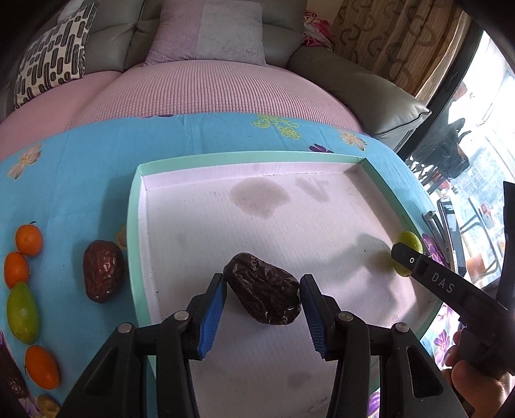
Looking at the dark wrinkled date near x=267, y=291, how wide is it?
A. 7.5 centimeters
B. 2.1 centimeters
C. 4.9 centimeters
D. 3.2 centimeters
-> D. 3.2 centimeters
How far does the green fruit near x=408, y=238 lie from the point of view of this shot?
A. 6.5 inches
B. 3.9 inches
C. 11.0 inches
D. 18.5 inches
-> A. 6.5 inches
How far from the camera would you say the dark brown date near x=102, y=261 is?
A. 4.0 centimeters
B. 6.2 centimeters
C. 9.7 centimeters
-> C. 9.7 centimeters
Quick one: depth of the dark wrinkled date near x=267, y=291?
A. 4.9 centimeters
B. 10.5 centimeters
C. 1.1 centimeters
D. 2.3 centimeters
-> B. 10.5 centimeters
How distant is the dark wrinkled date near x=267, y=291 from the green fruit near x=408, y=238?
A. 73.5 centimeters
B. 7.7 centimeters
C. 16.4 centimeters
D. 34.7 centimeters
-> C. 16.4 centimeters
